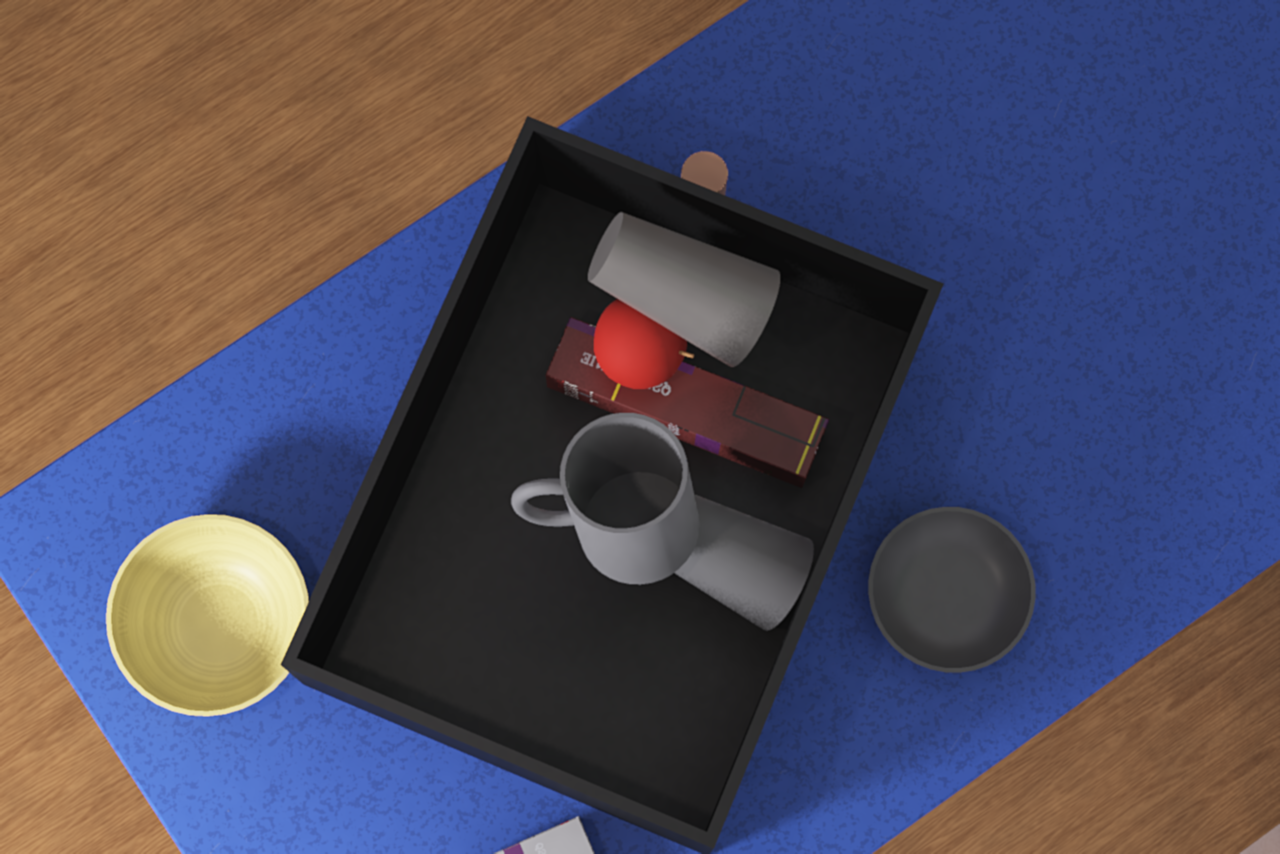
From the box at x=697, y=409 to the cup at x=686, y=286 it is 13 centimetres.
As the crow flies, the mug at x=623, y=493 to the point at x=497, y=152 is 93 centimetres.
From the lens, the box at x=697, y=409 is about 171 centimetres away.
Measured from the camera, the cup at x=686, y=286 is 161 centimetres away.
